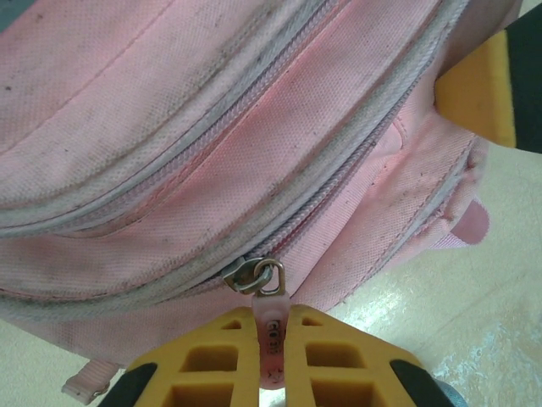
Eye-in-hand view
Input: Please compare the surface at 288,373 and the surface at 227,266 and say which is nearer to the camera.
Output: surface at 288,373
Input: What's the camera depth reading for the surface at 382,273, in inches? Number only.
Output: 8.0
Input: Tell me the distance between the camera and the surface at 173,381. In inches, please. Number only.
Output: 2.3
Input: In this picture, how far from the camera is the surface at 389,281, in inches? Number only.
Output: 8.1
